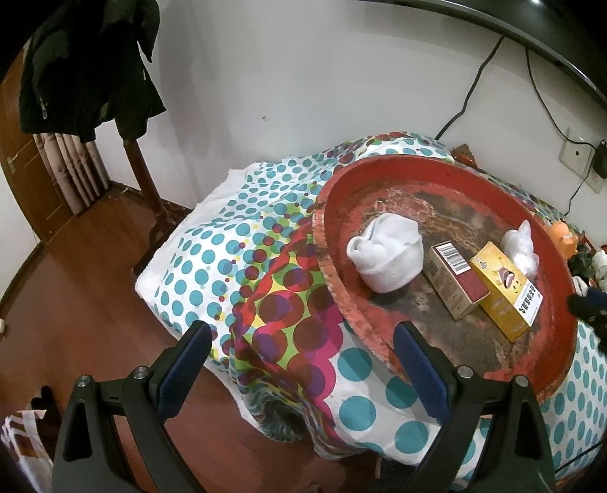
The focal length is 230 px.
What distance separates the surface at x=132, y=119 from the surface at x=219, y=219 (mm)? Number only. 402
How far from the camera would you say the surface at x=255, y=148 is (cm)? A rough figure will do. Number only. 65
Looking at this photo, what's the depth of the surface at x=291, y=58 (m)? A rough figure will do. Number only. 0.40
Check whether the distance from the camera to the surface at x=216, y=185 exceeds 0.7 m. Yes.
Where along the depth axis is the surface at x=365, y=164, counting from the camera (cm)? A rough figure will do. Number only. 26
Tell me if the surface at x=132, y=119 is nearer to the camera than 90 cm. Yes.
